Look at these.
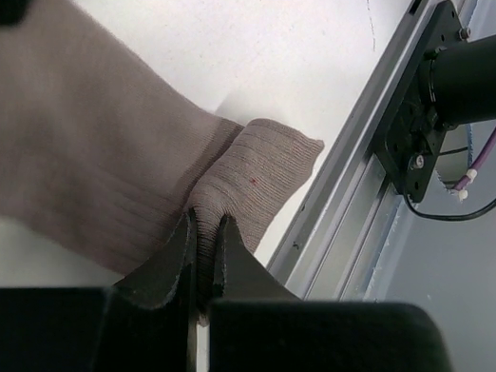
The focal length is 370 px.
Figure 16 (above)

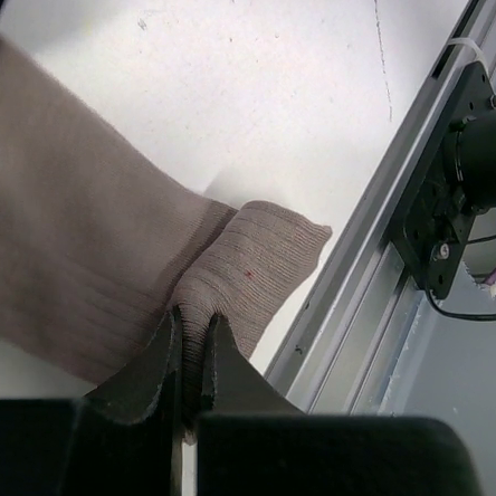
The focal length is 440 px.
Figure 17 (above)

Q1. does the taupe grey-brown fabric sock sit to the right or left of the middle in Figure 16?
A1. Left

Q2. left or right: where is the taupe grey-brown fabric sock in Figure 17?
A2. Left

